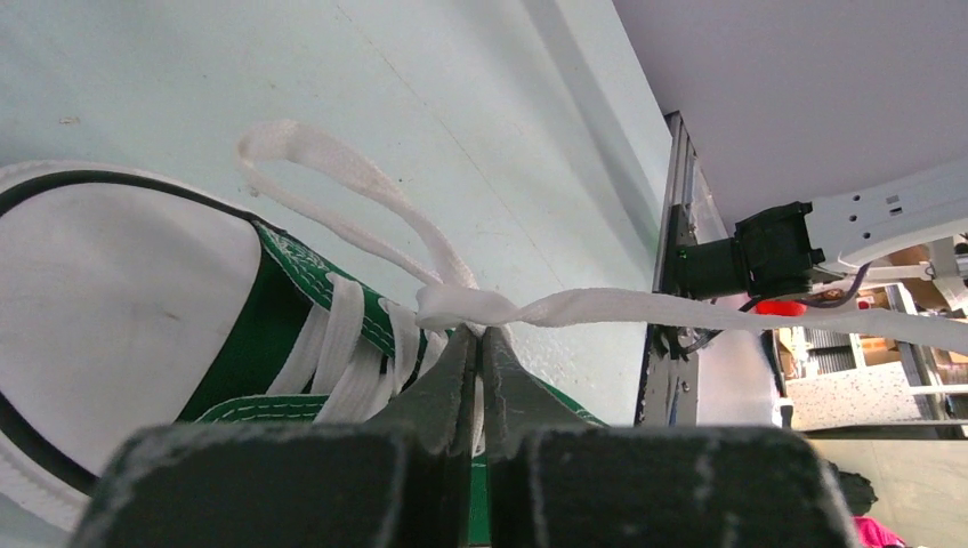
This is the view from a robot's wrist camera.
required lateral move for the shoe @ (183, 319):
left
